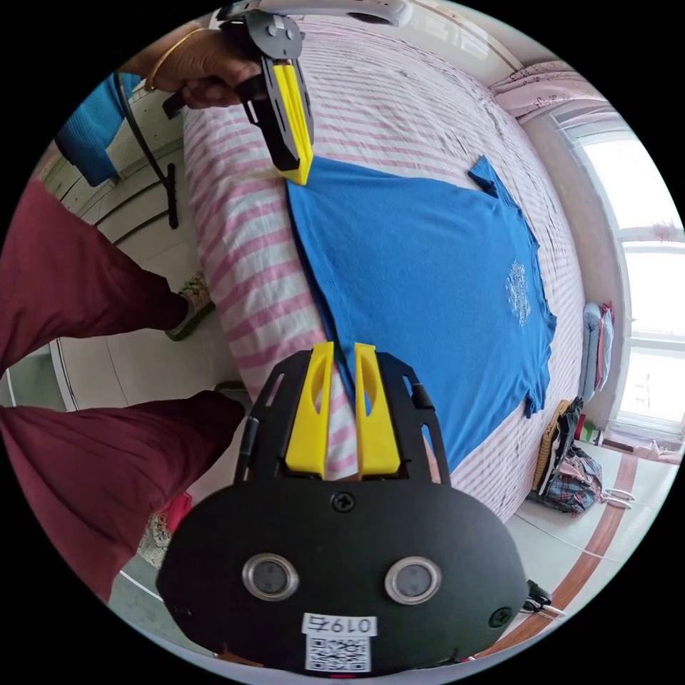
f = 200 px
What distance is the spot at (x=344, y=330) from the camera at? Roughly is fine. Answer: 13 inches.
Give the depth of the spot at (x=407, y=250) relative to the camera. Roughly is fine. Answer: 15 inches.
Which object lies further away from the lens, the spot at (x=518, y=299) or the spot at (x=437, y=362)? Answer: The spot at (x=518, y=299).
